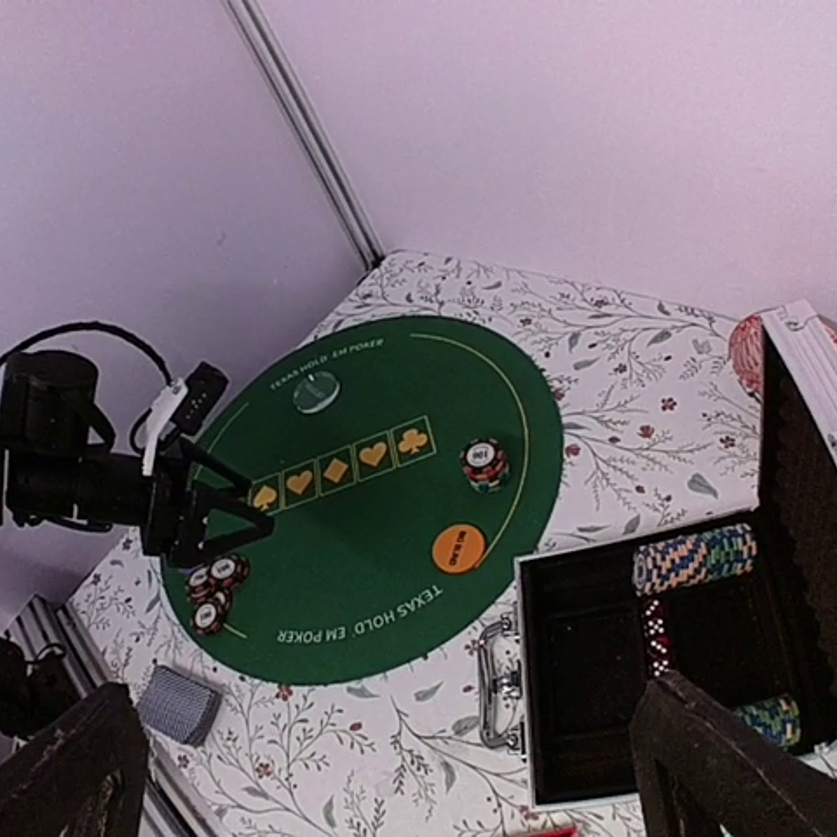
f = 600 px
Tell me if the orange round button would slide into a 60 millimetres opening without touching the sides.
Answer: Yes
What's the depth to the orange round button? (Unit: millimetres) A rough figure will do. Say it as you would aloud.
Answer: Five hundred twenty-seven millimetres
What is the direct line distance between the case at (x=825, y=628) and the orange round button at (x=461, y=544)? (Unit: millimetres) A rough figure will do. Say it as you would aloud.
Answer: Three hundred nineteen millimetres
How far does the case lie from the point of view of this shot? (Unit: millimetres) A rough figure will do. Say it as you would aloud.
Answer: Two hundred ninety-four millimetres
